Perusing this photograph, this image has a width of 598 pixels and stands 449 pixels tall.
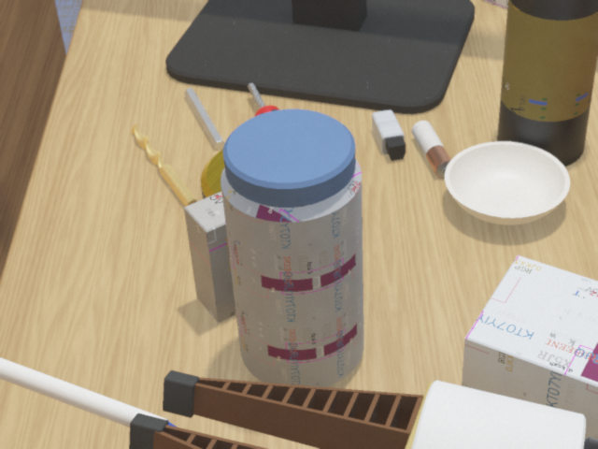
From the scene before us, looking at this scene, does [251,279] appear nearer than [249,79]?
Yes

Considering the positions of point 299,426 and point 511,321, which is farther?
point 511,321

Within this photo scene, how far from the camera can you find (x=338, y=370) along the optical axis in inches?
24.19

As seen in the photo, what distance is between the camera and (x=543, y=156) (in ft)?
2.437

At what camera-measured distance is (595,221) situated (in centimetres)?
72.1

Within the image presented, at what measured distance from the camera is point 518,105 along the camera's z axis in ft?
2.431

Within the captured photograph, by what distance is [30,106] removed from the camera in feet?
4.480

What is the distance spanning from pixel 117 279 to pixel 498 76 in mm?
338

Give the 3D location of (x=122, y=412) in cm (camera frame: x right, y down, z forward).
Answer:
(-7.6, 8.2, 48.9)

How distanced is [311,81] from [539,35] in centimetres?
20.0

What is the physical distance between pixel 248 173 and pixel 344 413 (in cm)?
12.3

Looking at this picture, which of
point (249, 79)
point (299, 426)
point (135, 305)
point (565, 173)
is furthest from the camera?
point (249, 79)

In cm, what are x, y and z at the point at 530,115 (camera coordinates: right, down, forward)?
(15.2, -7.1, 73.9)

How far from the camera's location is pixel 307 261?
1.820 ft

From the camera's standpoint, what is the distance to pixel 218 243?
2.067 ft

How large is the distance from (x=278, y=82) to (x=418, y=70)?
0.344 ft

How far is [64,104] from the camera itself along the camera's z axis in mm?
853
